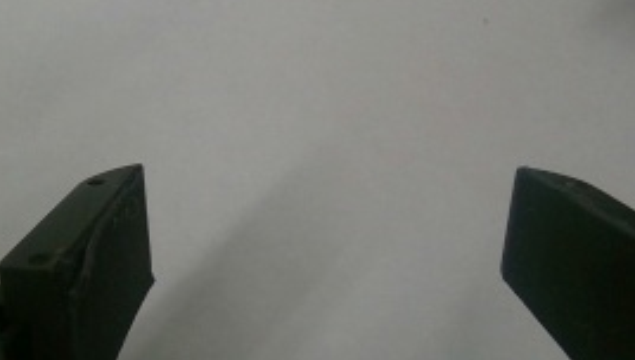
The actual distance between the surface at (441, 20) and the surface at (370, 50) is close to 4 centimeters.
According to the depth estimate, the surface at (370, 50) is 20 centimeters from the camera.
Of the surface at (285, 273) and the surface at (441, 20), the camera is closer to the surface at (285, 273).
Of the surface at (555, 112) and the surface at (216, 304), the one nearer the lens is the surface at (216, 304).
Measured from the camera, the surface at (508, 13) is 23 centimeters away.
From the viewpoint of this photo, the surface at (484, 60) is 21 centimeters away.
